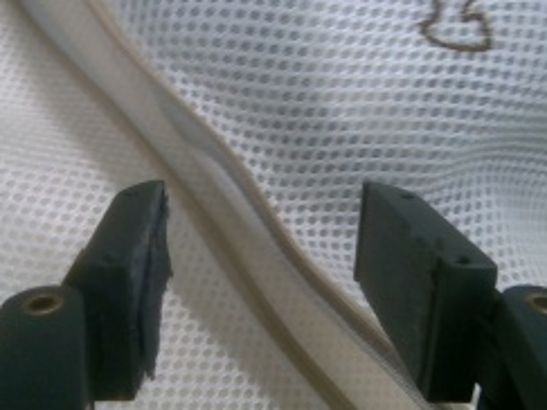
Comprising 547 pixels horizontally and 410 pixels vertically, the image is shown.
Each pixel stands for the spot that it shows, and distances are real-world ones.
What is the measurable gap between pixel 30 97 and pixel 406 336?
0.536 feet

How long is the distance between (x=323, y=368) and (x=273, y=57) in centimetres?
9.9

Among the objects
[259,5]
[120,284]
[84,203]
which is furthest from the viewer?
[84,203]

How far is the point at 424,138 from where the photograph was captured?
143mm

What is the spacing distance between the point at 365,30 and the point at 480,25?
3.4cm

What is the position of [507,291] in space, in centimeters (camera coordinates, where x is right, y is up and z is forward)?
(3.3, -1.2, 7.5)

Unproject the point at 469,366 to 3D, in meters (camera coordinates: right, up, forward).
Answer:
(0.029, -0.024, 0.079)

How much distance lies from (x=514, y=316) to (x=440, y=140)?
8.3 centimetres

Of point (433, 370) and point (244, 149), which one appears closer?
point (433, 370)

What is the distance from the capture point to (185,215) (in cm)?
17.1

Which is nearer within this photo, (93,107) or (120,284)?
(120,284)

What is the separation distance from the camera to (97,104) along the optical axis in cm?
18.3

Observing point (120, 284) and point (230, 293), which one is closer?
point (120, 284)

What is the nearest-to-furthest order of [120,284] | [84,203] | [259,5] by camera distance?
1. [120,284]
2. [259,5]
3. [84,203]

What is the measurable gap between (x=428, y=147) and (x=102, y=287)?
105mm

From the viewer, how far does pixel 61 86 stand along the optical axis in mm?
183

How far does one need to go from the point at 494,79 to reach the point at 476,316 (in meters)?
0.092

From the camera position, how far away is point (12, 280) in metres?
0.153

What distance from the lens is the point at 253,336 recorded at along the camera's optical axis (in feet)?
0.546

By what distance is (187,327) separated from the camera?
16.4cm

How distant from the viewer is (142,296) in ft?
0.247

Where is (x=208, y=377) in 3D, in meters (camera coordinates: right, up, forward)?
(-0.022, -0.056, 0.161)

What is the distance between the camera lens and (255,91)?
137mm
